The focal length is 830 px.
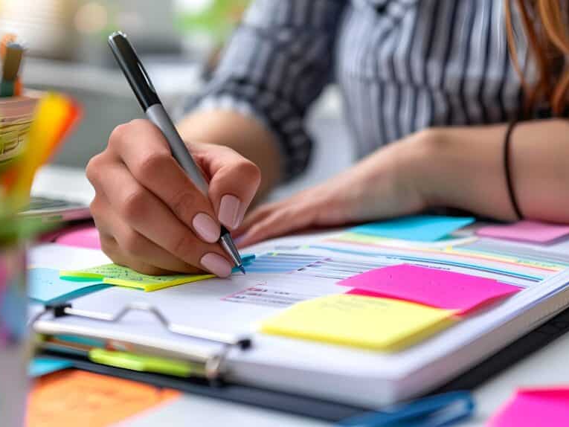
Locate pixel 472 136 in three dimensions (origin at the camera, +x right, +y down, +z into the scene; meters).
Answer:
(0.16, -0.06, 0.69)

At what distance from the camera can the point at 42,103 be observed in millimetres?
284

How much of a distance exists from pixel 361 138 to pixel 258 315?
0.59 m

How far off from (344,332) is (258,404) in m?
0.05

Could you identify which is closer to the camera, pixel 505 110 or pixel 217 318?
pixel 217 318

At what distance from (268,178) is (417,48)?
0.21 metres

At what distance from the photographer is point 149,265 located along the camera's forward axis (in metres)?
0.49

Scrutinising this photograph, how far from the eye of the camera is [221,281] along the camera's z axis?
47cm

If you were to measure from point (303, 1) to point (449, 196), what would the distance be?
39 centimetres

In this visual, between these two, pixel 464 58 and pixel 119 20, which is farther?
pixel 119 20

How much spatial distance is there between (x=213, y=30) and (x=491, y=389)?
1.85 m

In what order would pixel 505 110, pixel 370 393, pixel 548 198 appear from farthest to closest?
pixel 505 110, pixel 548 198, pixel 370 393

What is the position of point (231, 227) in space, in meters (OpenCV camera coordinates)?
(-0.03, 0.01, 0.50)

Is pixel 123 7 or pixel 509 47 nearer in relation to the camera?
pixel 509 47

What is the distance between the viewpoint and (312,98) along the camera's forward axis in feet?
3.32

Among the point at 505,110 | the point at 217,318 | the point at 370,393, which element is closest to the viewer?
the point at 370,393

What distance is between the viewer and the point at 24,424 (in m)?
0.27

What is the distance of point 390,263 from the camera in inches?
19.6

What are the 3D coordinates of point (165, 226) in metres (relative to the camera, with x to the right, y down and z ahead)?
(-0.07, 0.01, 0.48)

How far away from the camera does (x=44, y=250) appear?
0.56 m

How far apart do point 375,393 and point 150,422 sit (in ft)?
0.29

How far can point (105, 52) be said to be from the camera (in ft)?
6.88

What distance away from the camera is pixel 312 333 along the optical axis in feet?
1.17
